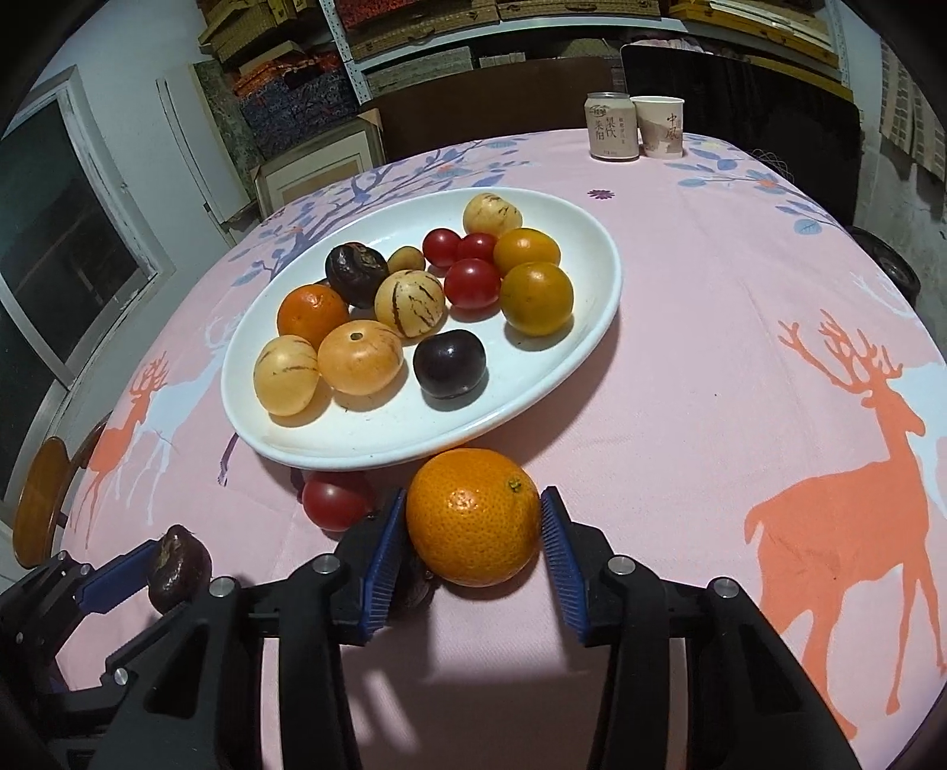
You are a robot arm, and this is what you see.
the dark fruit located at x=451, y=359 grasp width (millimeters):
33
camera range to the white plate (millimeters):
172
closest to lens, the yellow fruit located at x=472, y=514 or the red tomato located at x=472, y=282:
yellow fruit
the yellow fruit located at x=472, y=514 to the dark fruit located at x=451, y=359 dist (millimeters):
75
